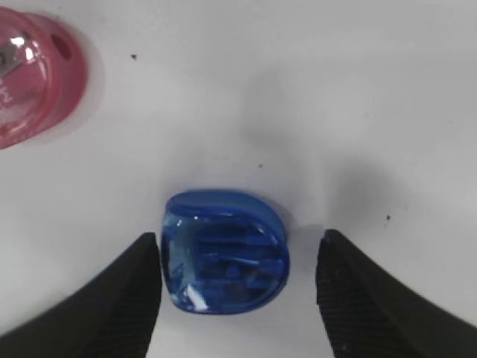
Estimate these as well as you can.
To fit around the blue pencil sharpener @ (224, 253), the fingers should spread 4.0 cm.
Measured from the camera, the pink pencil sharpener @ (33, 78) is 10.4 cm away.
